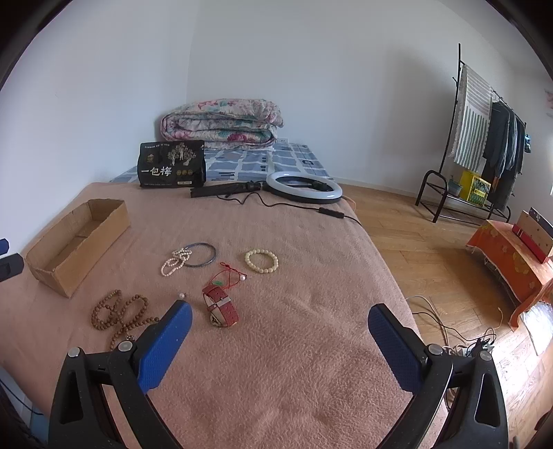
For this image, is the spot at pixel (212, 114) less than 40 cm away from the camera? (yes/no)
No.
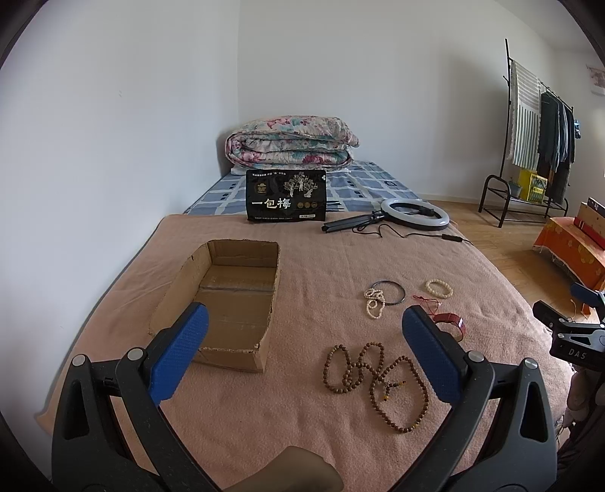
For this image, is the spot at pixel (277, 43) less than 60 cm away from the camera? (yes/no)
No.
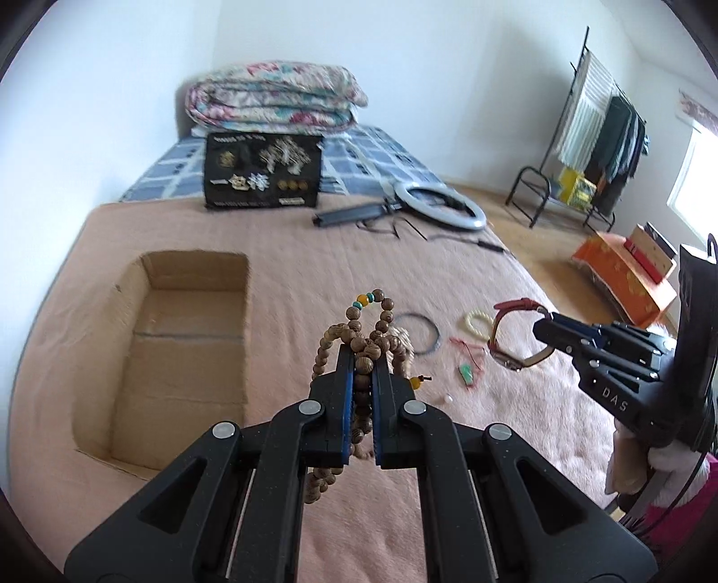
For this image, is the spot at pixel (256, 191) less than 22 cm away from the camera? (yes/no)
No.
